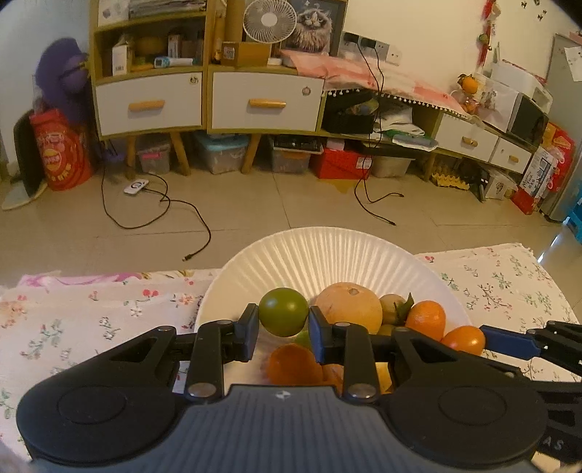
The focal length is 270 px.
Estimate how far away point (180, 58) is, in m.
0.651
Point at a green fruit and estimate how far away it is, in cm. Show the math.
Location: (283, 309)
Edge pixels: (275, 334), (290, 288)
Size in the image = sqrt((290 - 275)**2 + (334 - 288)**2) = 48 px
True size ~ 2.7 cm
Distance = focal length * true size / size in the image = 270 * 2.7 / 48 = 15.2 cm
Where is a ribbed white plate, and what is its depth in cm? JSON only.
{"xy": [306, 260], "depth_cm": 22.4}
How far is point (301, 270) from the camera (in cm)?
22.0
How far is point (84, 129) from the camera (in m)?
0.781
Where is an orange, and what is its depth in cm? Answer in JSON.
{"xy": [427, 317], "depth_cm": 16.8}
